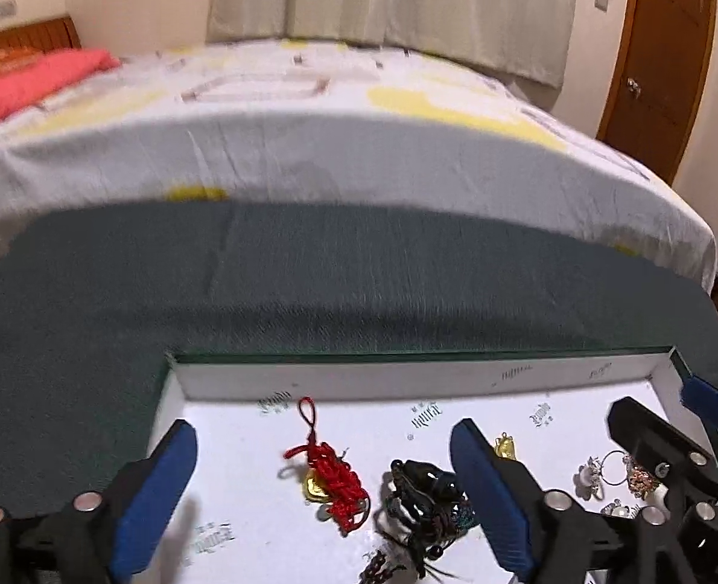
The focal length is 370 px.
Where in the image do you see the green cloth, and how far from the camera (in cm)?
(144,301), 22.2 cm

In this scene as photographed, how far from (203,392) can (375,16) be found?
1690 millimetres

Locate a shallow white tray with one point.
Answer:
[416,376]

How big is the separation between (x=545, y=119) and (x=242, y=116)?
0.56 m

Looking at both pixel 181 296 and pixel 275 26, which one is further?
pixel 275 26

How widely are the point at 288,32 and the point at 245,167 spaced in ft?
4.62

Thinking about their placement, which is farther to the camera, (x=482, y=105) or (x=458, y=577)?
(x=482, y=105)

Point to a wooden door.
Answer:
[663, 47]

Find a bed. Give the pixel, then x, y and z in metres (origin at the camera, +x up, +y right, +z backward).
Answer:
[265,137], at (0.167, -0.096, -0.367)

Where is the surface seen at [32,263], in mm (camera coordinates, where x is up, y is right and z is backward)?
(38, -309, -254)

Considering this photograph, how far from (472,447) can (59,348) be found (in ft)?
0.77

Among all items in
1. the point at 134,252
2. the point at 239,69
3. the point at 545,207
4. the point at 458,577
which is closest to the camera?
the point at 458,577

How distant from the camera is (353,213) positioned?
0.36 m

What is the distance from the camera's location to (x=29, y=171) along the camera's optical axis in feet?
1.13

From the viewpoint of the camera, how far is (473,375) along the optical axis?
0.18 metres

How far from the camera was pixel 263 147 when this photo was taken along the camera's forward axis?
370mm

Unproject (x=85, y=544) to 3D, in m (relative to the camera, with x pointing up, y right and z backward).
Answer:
(-0.049, -0.053, -0.045)

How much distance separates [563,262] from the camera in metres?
0.35

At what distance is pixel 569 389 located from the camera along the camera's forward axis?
20.2 centimetres

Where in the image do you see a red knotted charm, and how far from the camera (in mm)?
[334, 479], 140 mm

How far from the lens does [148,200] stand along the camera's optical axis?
37.0cm

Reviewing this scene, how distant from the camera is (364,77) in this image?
59.9 cm
